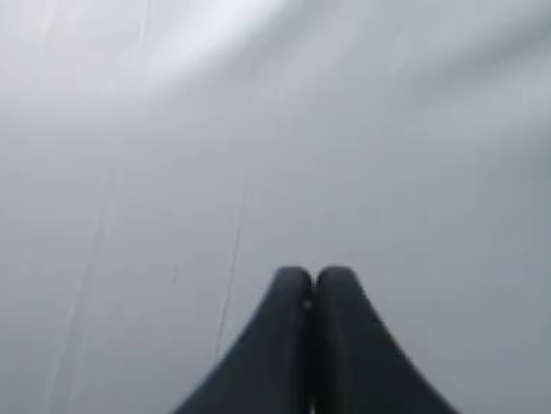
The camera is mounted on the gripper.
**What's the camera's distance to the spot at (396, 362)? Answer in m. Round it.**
around 0.09m

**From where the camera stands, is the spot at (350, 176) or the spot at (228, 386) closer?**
the spot at (228, 386)

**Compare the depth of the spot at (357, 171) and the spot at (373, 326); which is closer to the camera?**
the spot at (373, 326)

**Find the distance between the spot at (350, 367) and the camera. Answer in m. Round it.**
around 0.09m

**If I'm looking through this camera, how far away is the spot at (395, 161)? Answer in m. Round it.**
around 0.39m

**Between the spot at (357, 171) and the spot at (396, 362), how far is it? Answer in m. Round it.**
around 0.30m

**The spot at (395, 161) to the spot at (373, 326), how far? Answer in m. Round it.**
around 0.30m

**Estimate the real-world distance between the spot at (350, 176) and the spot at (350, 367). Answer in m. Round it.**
around 0.30m

